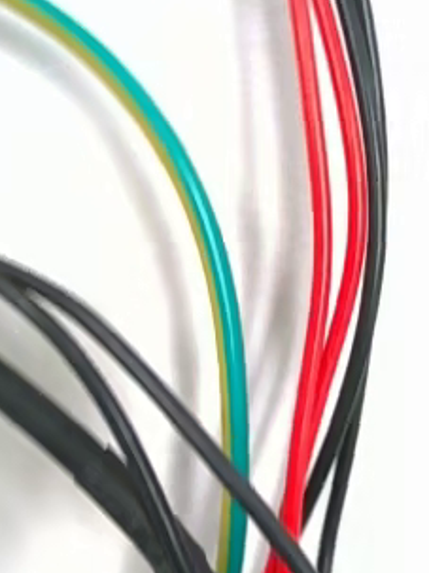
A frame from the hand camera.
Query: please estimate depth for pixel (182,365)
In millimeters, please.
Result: 104 mm
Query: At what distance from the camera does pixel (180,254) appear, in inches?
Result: 4.1 in
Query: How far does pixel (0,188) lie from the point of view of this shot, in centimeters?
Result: 10.2 cm
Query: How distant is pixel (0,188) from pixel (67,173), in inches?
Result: 0.3 in
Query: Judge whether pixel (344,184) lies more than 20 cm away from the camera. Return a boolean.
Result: false
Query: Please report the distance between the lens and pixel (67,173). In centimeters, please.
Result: 10.2 cm
